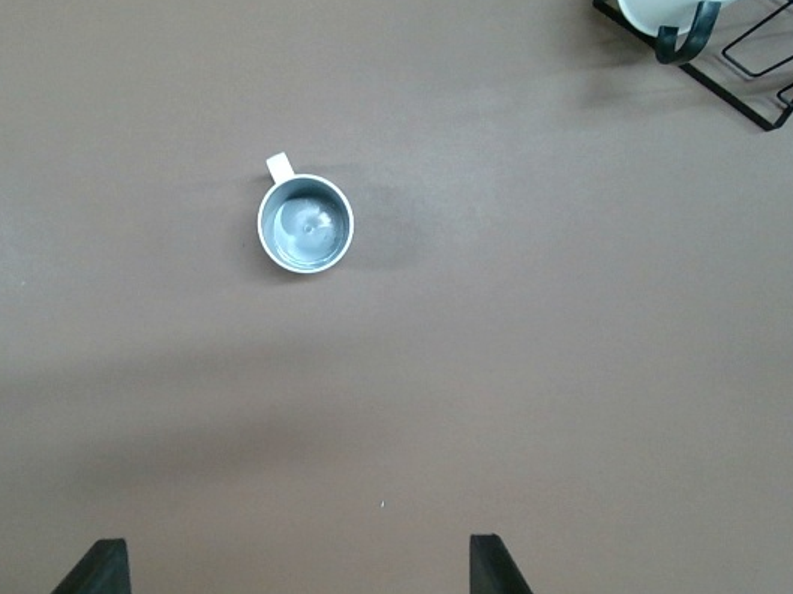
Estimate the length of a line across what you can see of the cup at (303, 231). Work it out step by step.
True size: about 9.5 cm
Edge pixels: (297, 272), (313, 176)
Size in pixels = sqrt((313 - 297)^2 + (272 - 176)^2) = 97 px
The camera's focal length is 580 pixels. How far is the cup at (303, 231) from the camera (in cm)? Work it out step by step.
Distance = focal length * true size / size in pixels = 580 * 9.5 / 97 = 56.8 cm
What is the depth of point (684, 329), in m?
0.611
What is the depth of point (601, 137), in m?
0.582
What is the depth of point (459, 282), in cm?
60.2
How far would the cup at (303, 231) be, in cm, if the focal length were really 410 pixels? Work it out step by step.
Distance = focal length * true size / size in pixels = 410 * 9.5 / 97 = 40.2 cm
